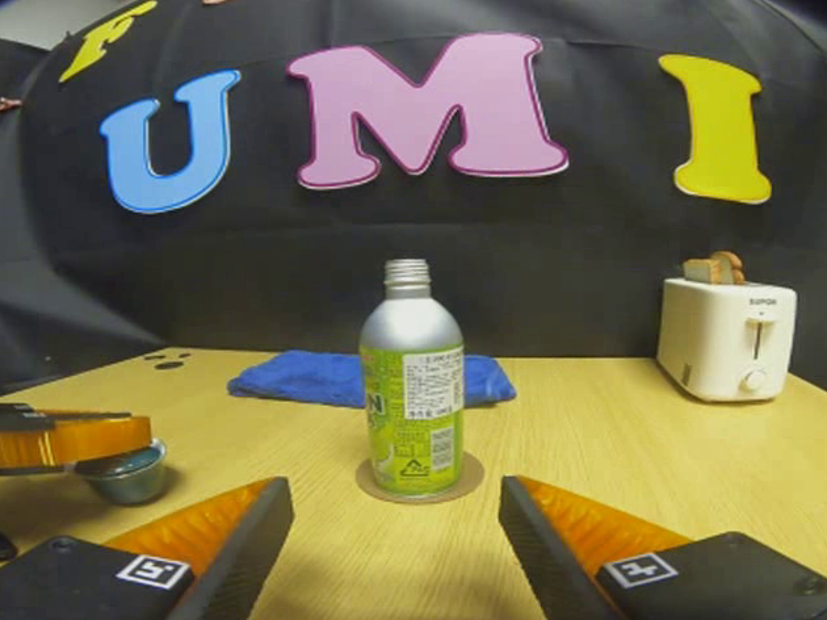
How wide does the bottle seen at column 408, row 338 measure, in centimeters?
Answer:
Roughly 5.9cm.
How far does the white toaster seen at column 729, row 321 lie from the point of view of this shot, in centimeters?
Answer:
Roughly 32.3cm.
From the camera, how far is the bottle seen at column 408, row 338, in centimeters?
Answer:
Roughly 23.8cm.
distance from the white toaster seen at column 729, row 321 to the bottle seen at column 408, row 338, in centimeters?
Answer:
Roughly 33.8cm.
